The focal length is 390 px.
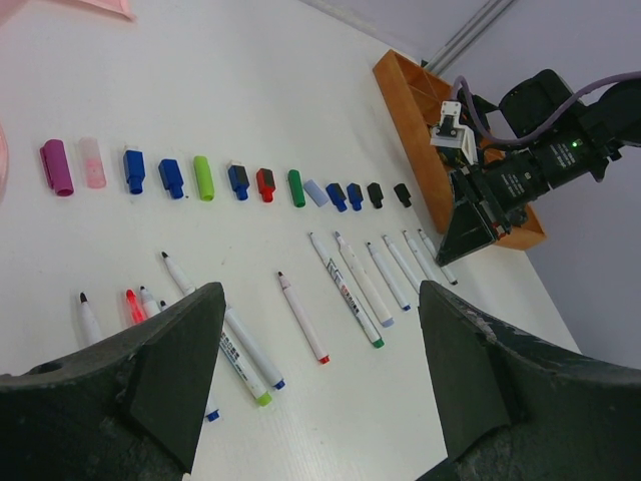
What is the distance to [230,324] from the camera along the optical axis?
293mm

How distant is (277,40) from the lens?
55.1 cm

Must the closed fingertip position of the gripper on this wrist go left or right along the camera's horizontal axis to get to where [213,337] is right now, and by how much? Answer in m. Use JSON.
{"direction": "left", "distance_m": 0.036}

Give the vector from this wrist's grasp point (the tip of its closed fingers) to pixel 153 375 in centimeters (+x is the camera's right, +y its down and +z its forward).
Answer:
(-3.6, 1.1, -6.3)

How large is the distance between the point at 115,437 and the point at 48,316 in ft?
0.66

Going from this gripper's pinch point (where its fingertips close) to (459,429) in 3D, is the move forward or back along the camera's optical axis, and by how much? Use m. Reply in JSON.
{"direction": "back", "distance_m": 0.045}

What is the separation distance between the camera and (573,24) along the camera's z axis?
72.3 cm

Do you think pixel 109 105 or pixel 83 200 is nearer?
pixel 83 200

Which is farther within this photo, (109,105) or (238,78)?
(238,78)

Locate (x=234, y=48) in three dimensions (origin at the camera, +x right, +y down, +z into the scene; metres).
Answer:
(-0.113, -0.235, 0.478)

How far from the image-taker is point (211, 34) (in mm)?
463

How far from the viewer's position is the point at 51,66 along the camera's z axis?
311 mm

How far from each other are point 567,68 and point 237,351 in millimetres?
798

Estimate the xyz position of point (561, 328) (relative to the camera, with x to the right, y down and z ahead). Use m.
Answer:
(0.398, 0.150, 0.657)

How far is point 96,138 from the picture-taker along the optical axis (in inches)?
11.89

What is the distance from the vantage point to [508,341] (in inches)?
3.45

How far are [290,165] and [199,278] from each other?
182mm

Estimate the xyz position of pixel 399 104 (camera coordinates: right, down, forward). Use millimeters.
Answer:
(120, -223, 645)

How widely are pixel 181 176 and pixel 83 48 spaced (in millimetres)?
150

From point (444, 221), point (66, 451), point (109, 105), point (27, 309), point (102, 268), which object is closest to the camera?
point (66, 451)

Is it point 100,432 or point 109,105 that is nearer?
point 100,432

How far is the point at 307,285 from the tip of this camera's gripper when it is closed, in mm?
216

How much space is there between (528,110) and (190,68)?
37.2 centimetres

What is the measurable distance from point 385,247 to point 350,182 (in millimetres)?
91

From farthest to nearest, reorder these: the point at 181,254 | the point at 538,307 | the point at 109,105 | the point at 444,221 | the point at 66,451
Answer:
the point at 538,307
the point at 444,221
the point at 109,105
the point at 181,254
the point at 66,451

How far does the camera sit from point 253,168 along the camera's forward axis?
0.40 m

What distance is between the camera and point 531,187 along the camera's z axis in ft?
1.43
